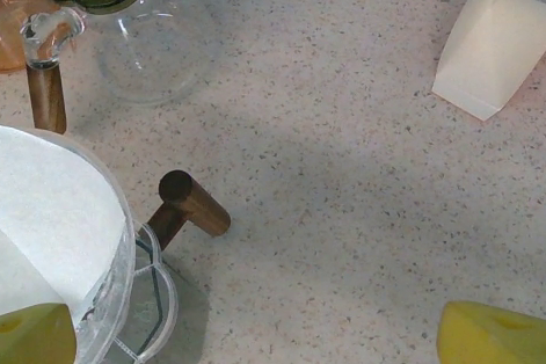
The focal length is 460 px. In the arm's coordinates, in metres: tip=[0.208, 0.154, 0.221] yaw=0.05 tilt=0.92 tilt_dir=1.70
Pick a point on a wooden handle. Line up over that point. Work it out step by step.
Wooden handle: at (44, 80)
Spot straight below the gripper: (288, 361)
Error right in the image ≈ -0.150 m
Error up in the image ≈ 0.166 m
Image right, in the arm's axes = (cos(yaw), sin(yaw)) = (cos(0.05), sin(0.05)) = (0.999, 0.050)
Image up, in the arm's axes = (-sin(yaw), cos(yaw)) = (-0.050, 0.999)
Move = error right × image right + error up × image up = -0.150 × (0.999, 0.050) + 0.166 × (-0.050, 0.999) = (-0.158, 0.158) m
New position = tip + move = (0.208, 0.154) + (-0.158, 0.158) = (0.050, 0.312) m
Length of the move = √((-0.158)² + 0.158²) = 0.223 m
Lined up to begin with (within 0.02 m)? 0.223 ≥ 0.02, so no
